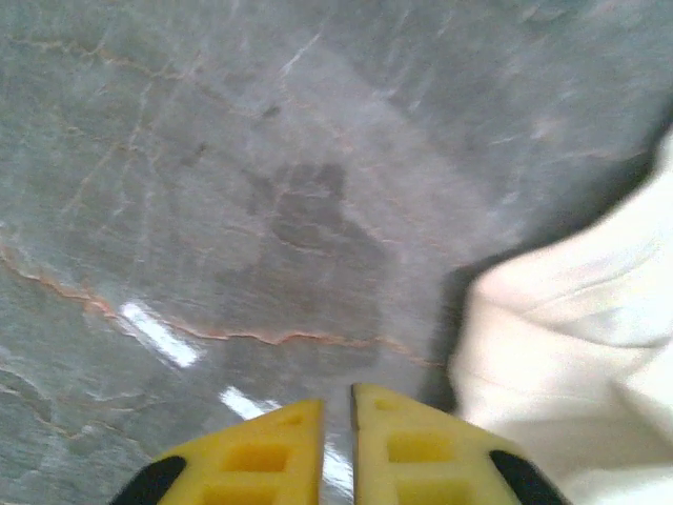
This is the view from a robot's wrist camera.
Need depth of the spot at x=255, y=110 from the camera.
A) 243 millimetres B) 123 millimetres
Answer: B) 123 millimetres
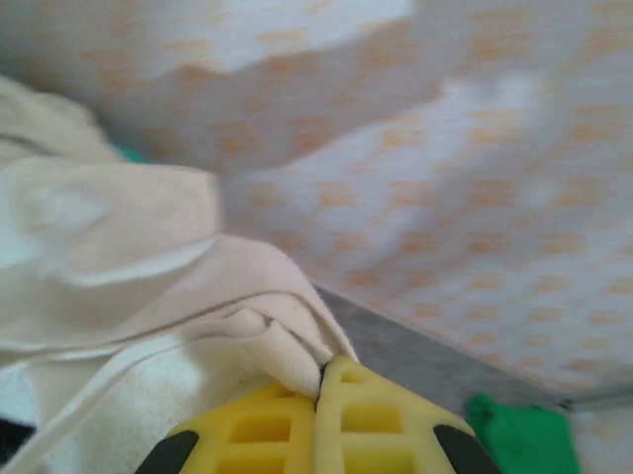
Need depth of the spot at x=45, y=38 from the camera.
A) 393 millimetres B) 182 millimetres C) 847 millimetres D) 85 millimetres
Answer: A) 393 millimetres
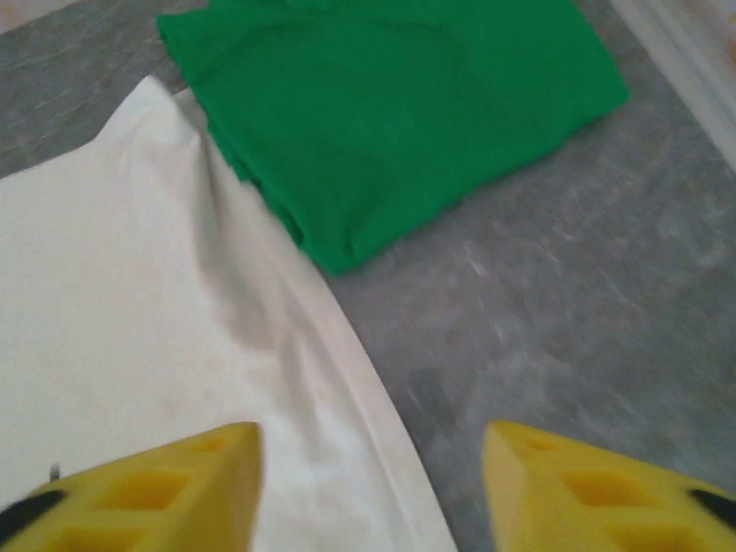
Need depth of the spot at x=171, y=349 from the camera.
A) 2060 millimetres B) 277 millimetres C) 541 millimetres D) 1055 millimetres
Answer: B) 277 millimetres
